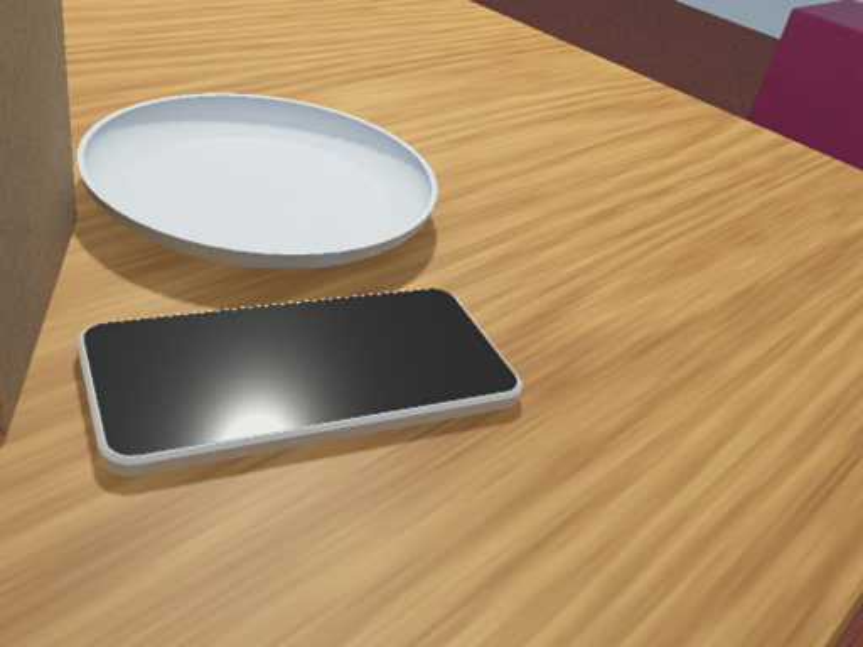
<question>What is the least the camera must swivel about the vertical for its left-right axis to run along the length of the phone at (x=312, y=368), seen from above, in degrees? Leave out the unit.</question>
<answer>25</answer>
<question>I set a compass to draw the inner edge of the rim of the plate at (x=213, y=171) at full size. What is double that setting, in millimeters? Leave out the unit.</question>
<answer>161</answer>
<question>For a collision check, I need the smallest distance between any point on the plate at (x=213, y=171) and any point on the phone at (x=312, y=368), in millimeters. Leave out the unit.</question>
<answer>18</answer>
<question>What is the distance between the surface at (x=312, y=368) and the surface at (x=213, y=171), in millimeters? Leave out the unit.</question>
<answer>165</answer>
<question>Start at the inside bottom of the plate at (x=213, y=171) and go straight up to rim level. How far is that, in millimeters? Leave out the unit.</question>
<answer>16</answer>
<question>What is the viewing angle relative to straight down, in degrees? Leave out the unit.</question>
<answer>56</answer>
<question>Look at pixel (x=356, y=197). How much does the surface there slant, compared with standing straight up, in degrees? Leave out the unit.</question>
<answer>90</answer>
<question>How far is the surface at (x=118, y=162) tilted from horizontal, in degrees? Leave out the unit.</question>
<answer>26</answer>
